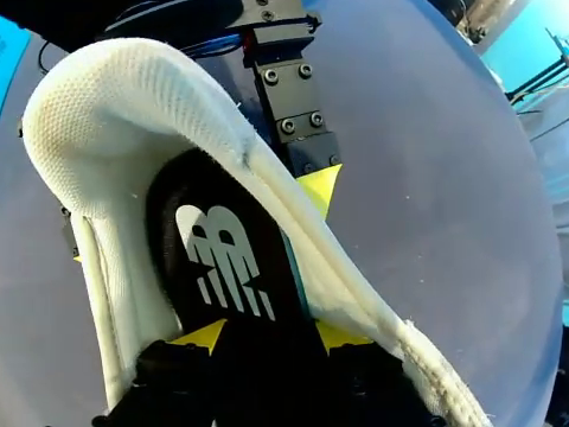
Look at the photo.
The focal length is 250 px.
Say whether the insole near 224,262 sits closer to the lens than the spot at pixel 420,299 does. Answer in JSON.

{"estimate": true}

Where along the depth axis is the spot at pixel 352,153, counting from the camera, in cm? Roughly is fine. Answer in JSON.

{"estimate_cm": 16}

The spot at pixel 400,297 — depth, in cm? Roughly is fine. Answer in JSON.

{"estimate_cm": 14}

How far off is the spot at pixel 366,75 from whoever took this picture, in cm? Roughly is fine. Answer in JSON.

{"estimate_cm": 18}

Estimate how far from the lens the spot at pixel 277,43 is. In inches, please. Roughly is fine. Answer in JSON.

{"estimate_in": 3}

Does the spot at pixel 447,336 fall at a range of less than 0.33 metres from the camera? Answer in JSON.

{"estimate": true}

